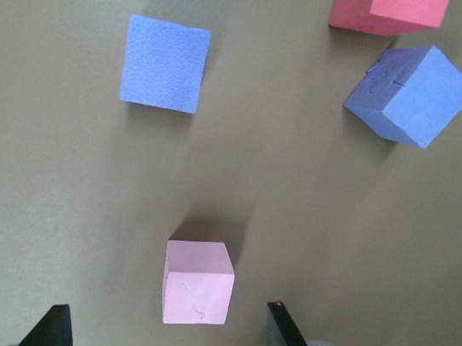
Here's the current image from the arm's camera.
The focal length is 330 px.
### I'm curious how wide the pink block is.
About 6.6 centimetres

